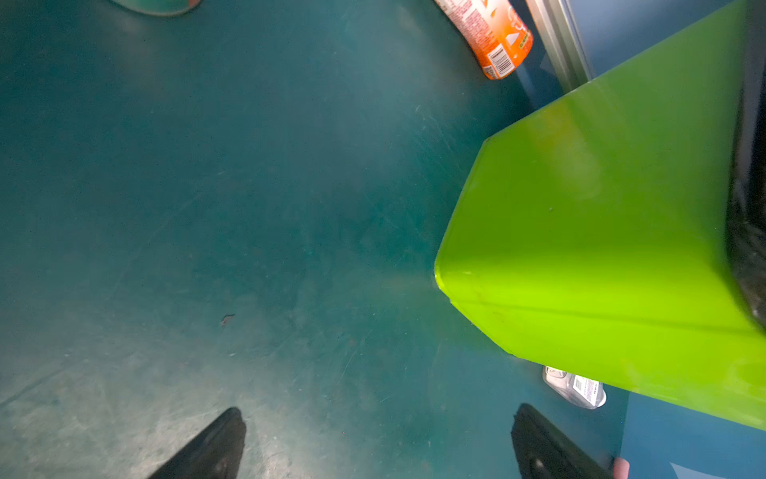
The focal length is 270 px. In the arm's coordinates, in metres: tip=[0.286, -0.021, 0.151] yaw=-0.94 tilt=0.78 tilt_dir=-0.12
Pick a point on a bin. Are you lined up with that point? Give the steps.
Bin: at (601, 248)
Spot straight below the gripper: (274, 344)
Gap right in the picture: about 0.169 m
Gap up in the picture: about 0.066 m
Picture right, in the arm's axes = (cos(yaw), sin(yaw)) = (cos(-0.94), sin(-0.94)) = (0.590, -0.808)
Picture up, in the arm's axes = (-sin(yaw), cos(yaw)) = (0.808, 0.590)
Move = gap right * picture right + gap up * picture up = 0.169 * (0.590, -0.808) + 0.066 * (0.808, 0.590) = (0.153, -0.098) m
Target = tip + move = (0.286, -0.021) + (0.153, -0.098) = (0.439, -0.119) m
Distance to move = sqrt(0.153^2 + (-0.098)^2) = 0.182 m
Lined up (within 0.02 m)? 0.182 >= 0.02, so no
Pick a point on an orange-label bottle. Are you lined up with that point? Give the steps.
Orange-label bottle: at (493, 37)
Spot straight below the gripper: (274, 344)
Gap right in the picture: about 0.228 m
Gap up in the picture: about 0.315 m
Picture right, in the arm's axes = (cos(yaw), sin(yaw)) = (cos(-0.94), sin(-0.94)) = (0.590, -0.808)
Picture up, in the arm's axes = (-sin(yaw), cos(yaw)) = (0.808, 0.590)
Move = gap right * picture right + gap up * picture up = 0.228 * (0.590, -0.808) + 0.315 * (0.808, 0.590) = (0.389, 0.002) m
Target = tip + move = (0.286, -0.021) + (0.389, 0.002) = (0.675, -0.019) m
Distance to move = sqrt(0.389^2 + 0.002^2) = 0.389 m
Lined up (within 0.02 m)? 0.389 >= 0.02, so no
